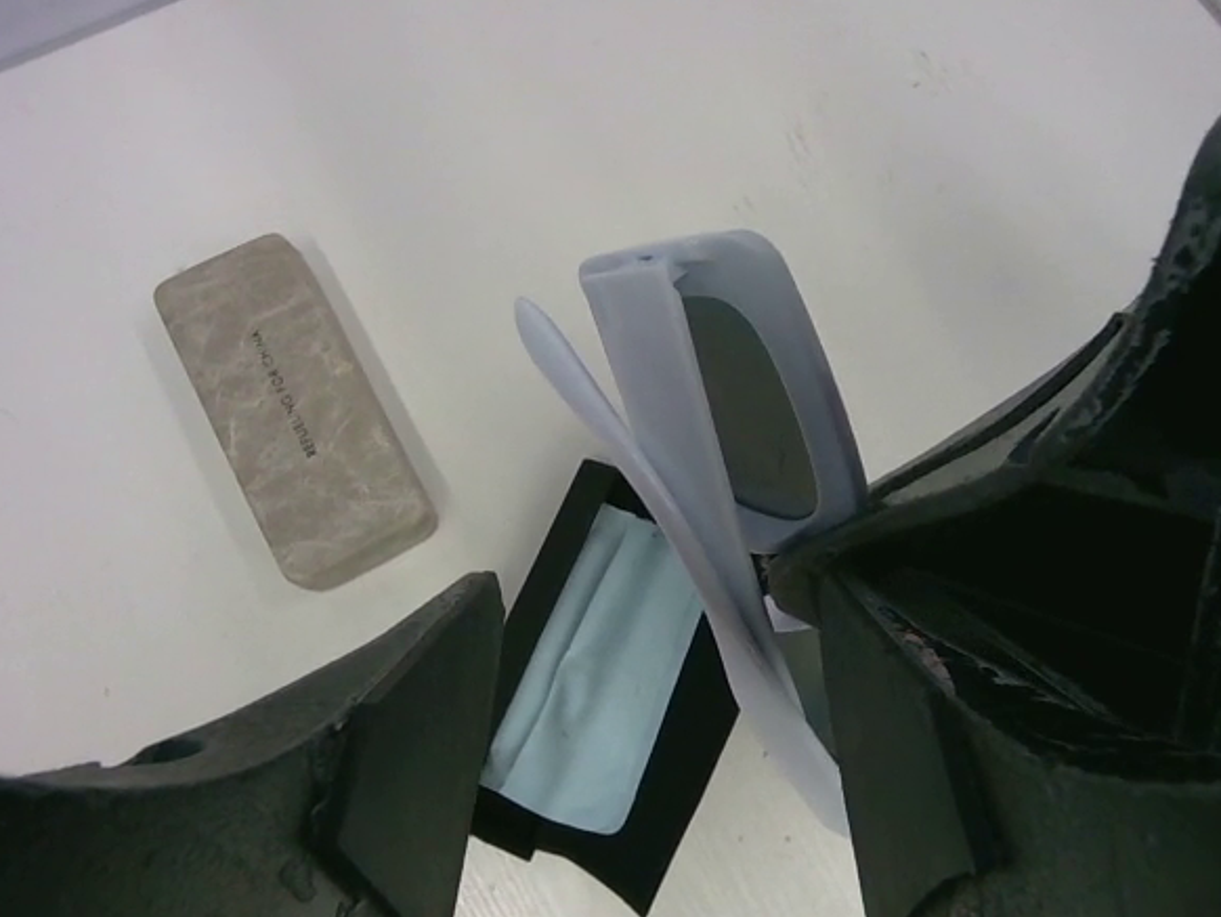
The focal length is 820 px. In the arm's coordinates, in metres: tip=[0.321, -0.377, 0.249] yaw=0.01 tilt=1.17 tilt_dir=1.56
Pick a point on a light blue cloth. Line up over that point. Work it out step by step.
Light blue cloth: pixel (569, 752)
Spot straight below the gripper: (642, 672)
Gap right in the image ~ -0.031 m
Gap up in the image ~ -0.034 m
Image right, in the arm's axes = (cos(yaw), sin(yaw)) = (cos(0.01), sin(0.01)) = (1.000, 0.010)
Image up, in the arm's axes = (-sin(yaw), cos(yaw)) = (-0.010, 1.000)
Move = gap right * image right + gap up * image up = -0.031 * (1.000, 0.010) + (-0.034) * (-0.010, 1.000) = (-0.031, -0.034) m
Target = tip + move = (0.321, -0.377) + (-0.031, -0.034) = (0.290, -0.411) m
Distance to move = sqrt((-0.031)**2 + (-0.034)**2) = 0.046 m
Lined up already (within 0.02 m)? 0.046 >= 0.02, so no
